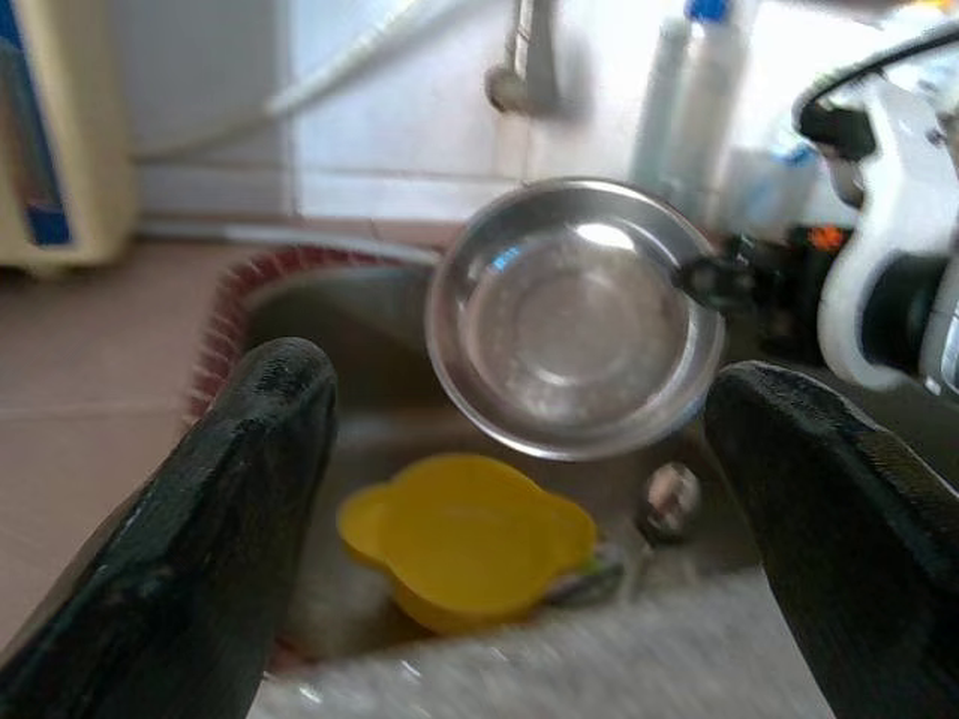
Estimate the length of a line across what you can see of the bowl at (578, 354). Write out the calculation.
Real span ≈ 15.3 cm
Edges: (549, 182), (597, 458)
Span in the image = √((597 - 549)² + (458 - 182)²) = 280 px
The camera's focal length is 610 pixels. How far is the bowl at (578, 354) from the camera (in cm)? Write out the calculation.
Depth = focal length · real span / span in the image = 610 · 15.3 / 280 = 33.3 cm
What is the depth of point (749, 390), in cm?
9.2
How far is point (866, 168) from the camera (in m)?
0.231
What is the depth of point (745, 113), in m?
0.556
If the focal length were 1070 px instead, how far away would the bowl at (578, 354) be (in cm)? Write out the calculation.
Depth = focal length · real span / span in the image = 1070 · 15.3 / 280 = 58.5 cm
